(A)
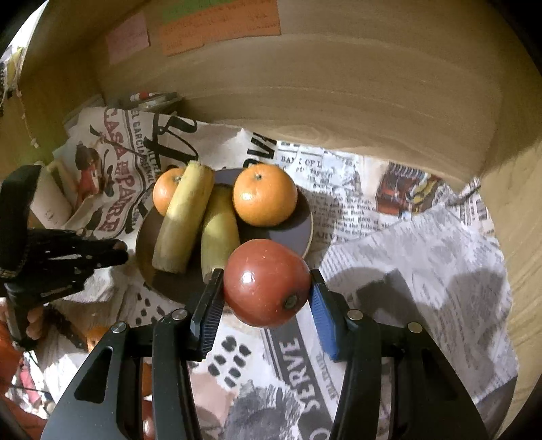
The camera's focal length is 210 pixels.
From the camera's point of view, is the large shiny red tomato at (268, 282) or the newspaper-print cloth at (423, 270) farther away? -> the newspaper-print cloth
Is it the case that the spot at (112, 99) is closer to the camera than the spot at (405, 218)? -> no
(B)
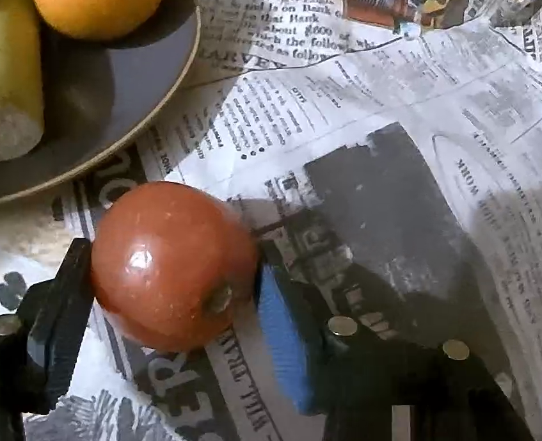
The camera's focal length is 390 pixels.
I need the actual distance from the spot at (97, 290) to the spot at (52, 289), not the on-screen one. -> ~1.5 cm
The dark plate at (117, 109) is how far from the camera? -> ~14.0 cm
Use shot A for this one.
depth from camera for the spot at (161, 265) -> ~16.2 cm
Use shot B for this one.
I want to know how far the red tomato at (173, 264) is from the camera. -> ~9.2 cm
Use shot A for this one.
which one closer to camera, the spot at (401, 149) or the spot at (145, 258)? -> the spot at (145, 258)
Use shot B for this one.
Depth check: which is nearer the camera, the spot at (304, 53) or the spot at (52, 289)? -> the spot at (52, 289)
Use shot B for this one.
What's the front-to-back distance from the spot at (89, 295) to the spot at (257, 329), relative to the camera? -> ~2.8 cm
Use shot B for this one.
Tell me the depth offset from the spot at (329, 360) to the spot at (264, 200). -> ~6.7 cm
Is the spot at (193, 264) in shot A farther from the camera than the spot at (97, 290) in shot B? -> yes
